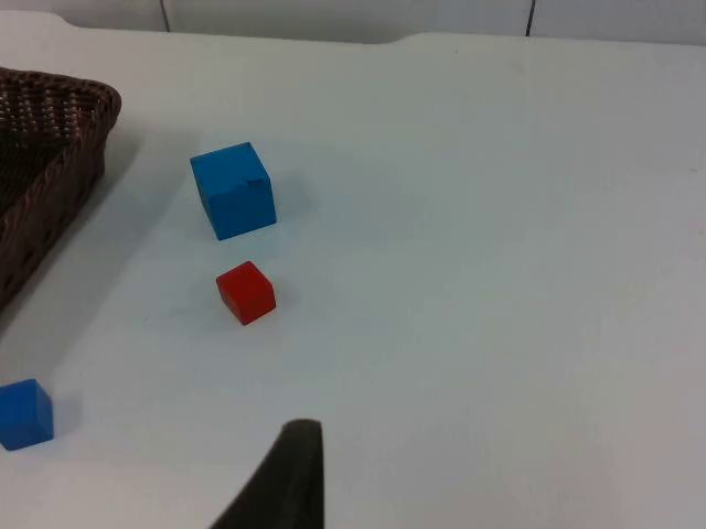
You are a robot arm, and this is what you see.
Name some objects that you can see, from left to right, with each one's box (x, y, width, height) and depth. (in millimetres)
brown wicker basket: [0, 68, 121, 242], 585 mm
blue cube: [0, 379, 54, 72], 404 mm
blue cube: [191, 142, 85, 98], 496 mm
red cube: [216, 261, 60, 64], 465 mm

